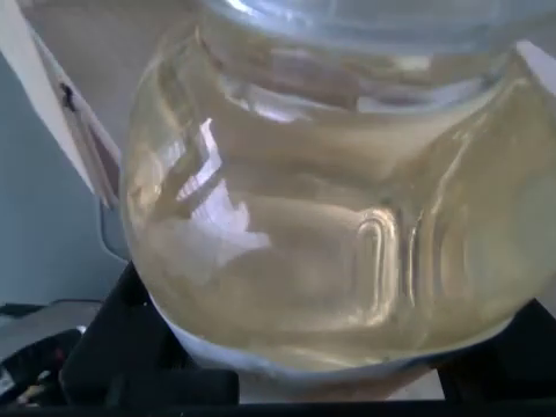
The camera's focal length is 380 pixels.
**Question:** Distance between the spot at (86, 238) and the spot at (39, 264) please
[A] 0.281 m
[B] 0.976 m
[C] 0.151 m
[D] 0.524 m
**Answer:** [C]

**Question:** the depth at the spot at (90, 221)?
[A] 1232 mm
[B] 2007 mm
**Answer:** [A]

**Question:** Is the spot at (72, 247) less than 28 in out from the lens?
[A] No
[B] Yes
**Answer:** [A]

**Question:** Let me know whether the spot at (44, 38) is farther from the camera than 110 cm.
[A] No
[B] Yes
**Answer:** [A]

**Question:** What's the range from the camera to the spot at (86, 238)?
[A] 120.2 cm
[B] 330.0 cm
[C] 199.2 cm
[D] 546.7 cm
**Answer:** [A]

